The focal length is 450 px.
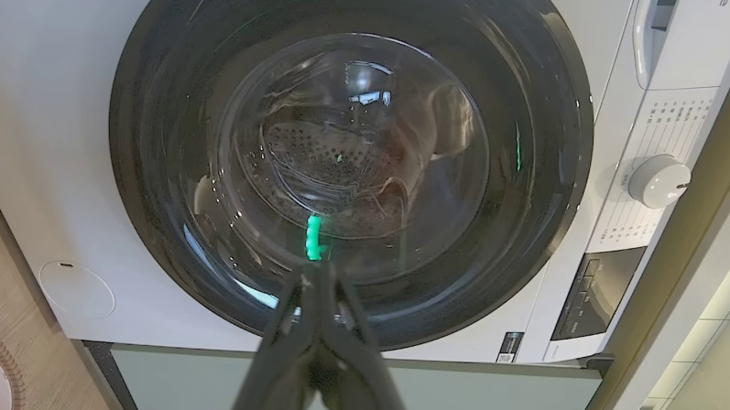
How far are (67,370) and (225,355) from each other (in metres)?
0.288

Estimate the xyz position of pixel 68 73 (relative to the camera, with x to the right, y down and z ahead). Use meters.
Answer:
(-0.298, -0.133, 0.428)

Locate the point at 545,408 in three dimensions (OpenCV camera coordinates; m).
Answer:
(0.279, 0.317, 0.704)

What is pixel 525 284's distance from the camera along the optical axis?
0.503 metres

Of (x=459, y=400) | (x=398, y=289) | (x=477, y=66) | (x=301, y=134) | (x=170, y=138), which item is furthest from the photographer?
(x=459, y=400)

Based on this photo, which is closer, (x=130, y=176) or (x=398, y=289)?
(x=130, y=176)

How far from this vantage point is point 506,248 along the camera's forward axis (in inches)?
19.03

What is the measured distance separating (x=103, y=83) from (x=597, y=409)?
798 millimetres

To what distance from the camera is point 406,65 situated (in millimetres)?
423

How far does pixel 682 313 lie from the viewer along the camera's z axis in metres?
0.533

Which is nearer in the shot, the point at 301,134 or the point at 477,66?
the point at 477,66

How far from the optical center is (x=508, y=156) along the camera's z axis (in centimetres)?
43.9

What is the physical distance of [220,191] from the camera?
0.487 meters

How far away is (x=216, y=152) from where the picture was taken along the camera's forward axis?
46.5cm

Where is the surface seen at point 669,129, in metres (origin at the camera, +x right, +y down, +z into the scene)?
(0.283, -0.070, 0.437)

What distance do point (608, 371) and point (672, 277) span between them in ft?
0.632

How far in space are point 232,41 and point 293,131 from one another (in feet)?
0.364

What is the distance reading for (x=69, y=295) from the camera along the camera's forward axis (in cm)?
59.9

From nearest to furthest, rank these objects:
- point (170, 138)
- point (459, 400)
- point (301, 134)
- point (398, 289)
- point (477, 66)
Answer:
point (477, 66)
point (170, 138)
point (301, 134)
point (398, 289)
point (459, 400)

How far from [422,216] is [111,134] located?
0.335m

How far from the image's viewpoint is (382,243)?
1.742ft

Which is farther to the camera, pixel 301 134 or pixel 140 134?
pixel 301 134

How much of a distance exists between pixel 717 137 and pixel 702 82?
0.253 ft
